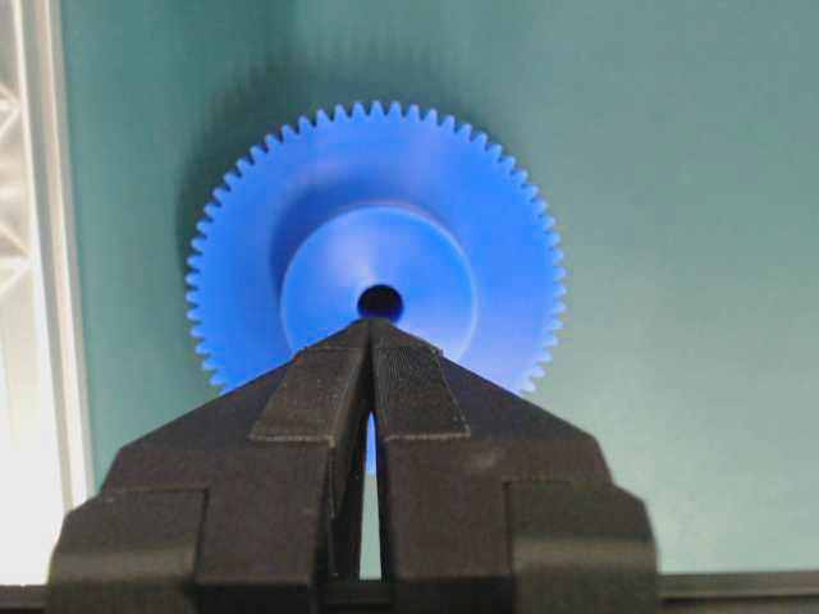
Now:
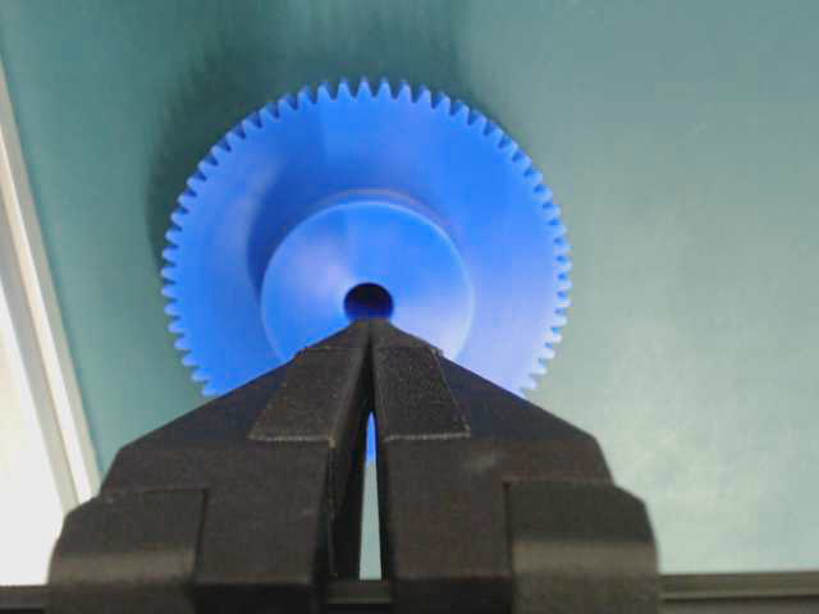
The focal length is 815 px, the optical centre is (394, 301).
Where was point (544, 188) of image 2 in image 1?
[539, 201]
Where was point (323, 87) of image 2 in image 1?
[339, 107]
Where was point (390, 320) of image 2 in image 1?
[396, 321]
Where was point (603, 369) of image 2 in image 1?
[595, 377]
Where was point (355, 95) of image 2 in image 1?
[368, 114]
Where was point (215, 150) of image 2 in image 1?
[240, 163]
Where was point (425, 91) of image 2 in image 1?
[431, 111]
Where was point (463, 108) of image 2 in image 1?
[466, 126]
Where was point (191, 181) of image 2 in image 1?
[217, 192]
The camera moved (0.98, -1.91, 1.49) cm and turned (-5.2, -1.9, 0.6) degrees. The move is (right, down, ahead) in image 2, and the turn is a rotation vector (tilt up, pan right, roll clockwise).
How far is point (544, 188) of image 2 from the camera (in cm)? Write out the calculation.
In image 1: (539, 201)
Lens distortion: small
Without the rotation = (539, 201) rotated by (5.2, 1.9, -0.6) degrees = (568, 122)
Shift in y = 122 - 188 = -66 px
Pixels from centre = 122 - 301 = -179 px
Depth = (focal length * move down - pixels from centre * move ahead) / shift = (815 * (-1.91) - (-179) * 1.49) / (-66) = (-1556.65 - (-266.71)) / (-66) = -1289.94 / (-66) = 19.5 cm
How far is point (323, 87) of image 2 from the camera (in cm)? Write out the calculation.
In image 1: (339, 107)
Lens distortion: small
Without the rotation = (339, 107) rotated by (5.2, 1.9, -0.6) degrees = (363, 28)
Shift in y = 28 - 87 = -59 px
Pixels from centre = 28 - 301 = -273 px
Depth = (focal length * move down - pixels from centre * move ahead) / shift = (815 * (-1.91) - (-273) * 1.49) / (-59) = (-1556.65 - (-406.77)) / (-59) = -1149.88 / (-59) = 19.5 cm
